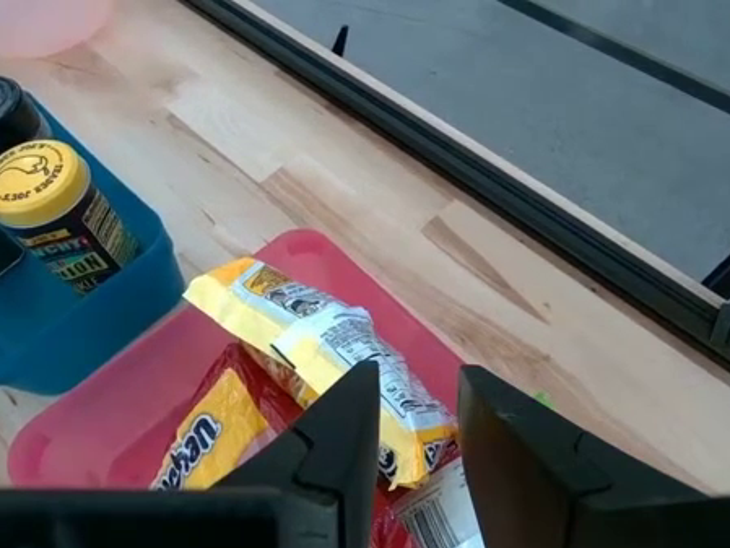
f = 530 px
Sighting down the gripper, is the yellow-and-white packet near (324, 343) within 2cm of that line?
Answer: No.
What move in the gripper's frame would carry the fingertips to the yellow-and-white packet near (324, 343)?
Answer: Left 2.9cm, down 3.1cm, forward 8.5cm.
